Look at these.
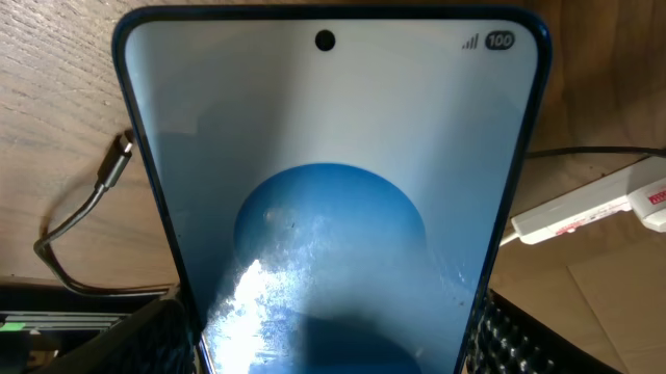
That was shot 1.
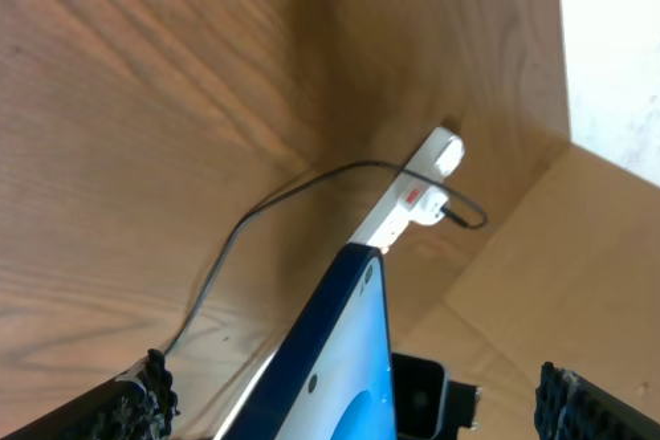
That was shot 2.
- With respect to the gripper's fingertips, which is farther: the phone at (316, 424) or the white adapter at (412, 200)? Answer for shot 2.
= white adapter
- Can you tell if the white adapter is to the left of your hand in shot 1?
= No
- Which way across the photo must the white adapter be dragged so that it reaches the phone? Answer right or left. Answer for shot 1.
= left
